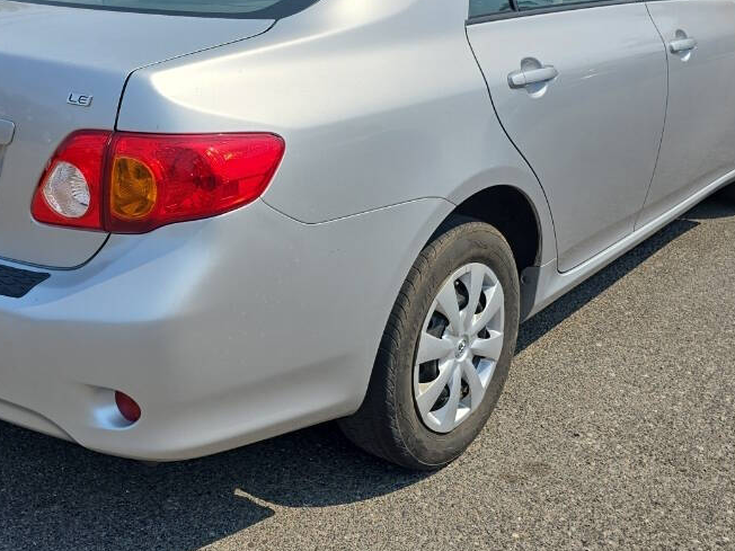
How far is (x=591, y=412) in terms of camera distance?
3.44 m

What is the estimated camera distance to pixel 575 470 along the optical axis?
123 inches

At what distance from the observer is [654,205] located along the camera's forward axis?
4060mm

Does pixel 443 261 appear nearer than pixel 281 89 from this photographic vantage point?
No

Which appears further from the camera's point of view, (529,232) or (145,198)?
(529,232)

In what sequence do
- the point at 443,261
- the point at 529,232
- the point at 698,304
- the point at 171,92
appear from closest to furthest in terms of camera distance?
1. the point at 171,92
2. the point at 443,261
3. the point at 529,232
4. the point at 698,304

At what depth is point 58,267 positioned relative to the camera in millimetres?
2344

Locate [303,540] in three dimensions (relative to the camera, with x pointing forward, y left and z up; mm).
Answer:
(2758, 164, -669)

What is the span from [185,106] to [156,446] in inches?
29.8

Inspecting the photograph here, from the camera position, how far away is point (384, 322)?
2.68m

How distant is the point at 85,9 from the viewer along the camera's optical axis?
276cm

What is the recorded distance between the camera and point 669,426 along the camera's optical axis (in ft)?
11.1

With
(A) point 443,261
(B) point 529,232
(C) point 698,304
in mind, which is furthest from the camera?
(C) point 698,304

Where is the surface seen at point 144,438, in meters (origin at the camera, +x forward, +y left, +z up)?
(2.37, 0.49, -0.36)

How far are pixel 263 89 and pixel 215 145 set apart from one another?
0.20m

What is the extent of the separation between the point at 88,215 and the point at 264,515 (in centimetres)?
101

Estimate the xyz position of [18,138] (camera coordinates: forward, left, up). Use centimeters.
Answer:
(231, 77, 30)

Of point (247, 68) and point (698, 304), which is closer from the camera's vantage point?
point (247, 68)

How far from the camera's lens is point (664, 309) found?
4.24 metres

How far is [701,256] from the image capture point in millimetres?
4802

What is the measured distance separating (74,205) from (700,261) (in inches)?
126

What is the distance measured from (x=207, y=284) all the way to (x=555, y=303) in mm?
2281

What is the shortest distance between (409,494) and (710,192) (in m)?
2.38
